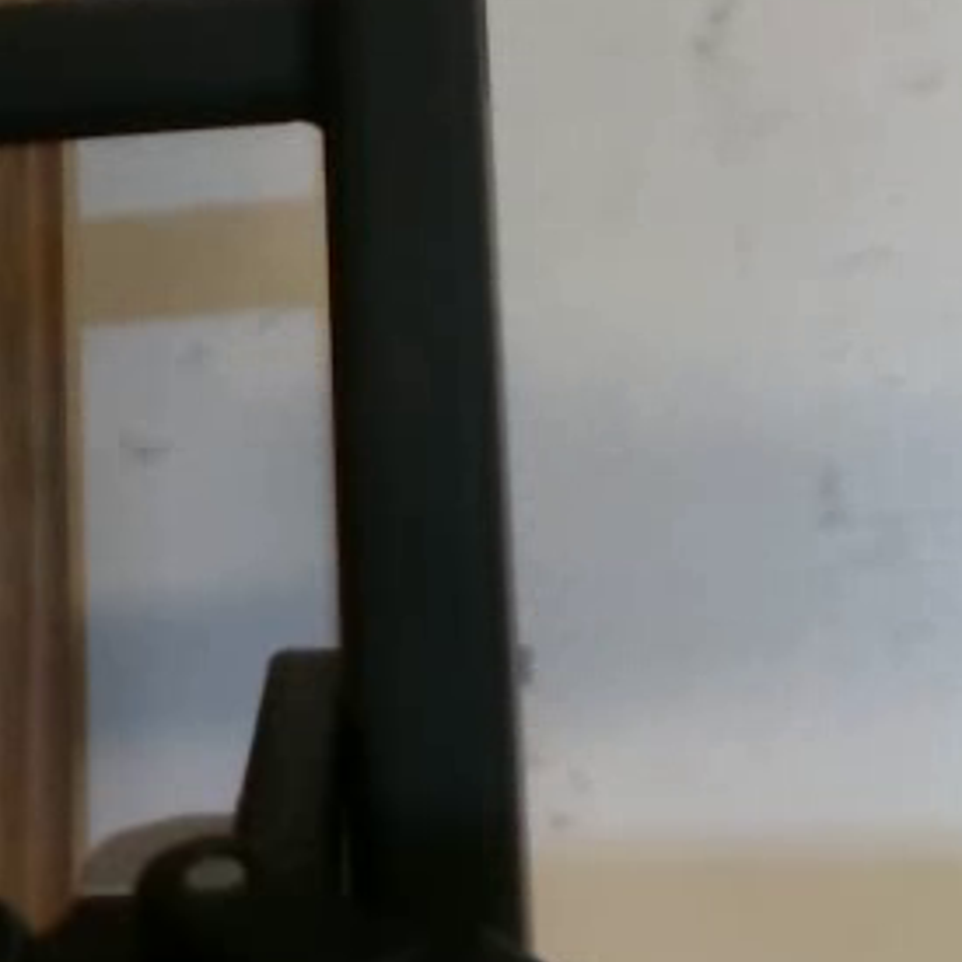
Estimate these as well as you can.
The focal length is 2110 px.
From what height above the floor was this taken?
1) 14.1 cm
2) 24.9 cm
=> 2) 24.9 cm
